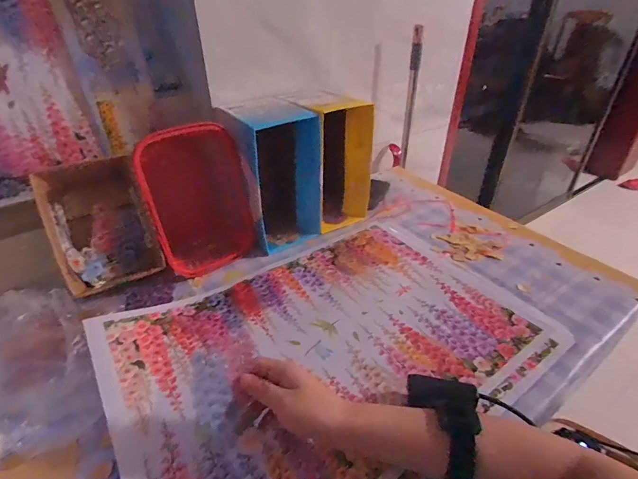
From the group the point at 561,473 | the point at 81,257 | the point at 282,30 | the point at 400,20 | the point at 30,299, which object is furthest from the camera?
the point at 400,20

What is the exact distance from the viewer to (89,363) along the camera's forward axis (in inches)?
16.02

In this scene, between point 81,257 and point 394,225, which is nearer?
point 81,257

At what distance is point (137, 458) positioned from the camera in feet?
1.139

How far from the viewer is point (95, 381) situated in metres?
0.396

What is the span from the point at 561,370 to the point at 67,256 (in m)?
0.661

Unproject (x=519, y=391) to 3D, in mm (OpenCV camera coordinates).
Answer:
(228, 173, 411)

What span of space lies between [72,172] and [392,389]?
51.7cm

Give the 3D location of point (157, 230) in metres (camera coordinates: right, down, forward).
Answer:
(-0.237, -0.014, 0.530)

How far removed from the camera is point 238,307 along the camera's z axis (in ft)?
1.653

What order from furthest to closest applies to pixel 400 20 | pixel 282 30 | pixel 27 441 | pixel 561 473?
pixel 400 20
pixel 282 30
pixel 27 441
pixel 561 473

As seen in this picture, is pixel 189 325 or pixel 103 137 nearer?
pixel 189 325

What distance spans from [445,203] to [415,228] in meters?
0.128

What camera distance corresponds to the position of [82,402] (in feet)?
1.259

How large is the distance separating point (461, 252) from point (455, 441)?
0.373 m

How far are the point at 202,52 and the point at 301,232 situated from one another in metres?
0.336

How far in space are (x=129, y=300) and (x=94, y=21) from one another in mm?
420

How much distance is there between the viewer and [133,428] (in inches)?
14.50

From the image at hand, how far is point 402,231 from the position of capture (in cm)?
67.8

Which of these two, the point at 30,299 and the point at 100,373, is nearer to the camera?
the point at 100,373

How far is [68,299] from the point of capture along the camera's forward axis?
18.46 inches

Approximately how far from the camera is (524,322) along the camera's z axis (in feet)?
1.600

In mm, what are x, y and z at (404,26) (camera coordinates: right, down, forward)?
(199, -495, 841)
